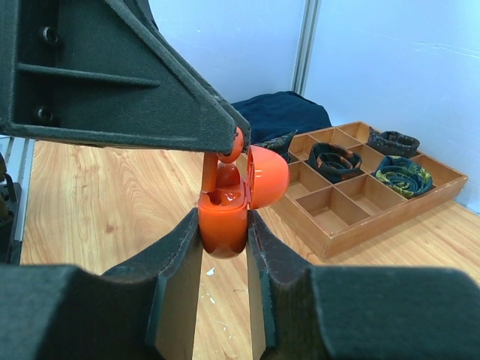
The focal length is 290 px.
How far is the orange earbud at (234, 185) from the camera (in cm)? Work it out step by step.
True size ~ 4.4 cm
Opposite edges: (200, 233), (263, 147)
Size in pixels = sqrt((263 - 200)**2 + (233 - 147)**2) = 107 px
Distance = focal length * true size / size in pixels = 290 * 4.4 / 107 = 11.9 cm
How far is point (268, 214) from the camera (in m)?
0.490
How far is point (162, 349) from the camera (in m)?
0.069
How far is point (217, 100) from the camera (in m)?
0.117
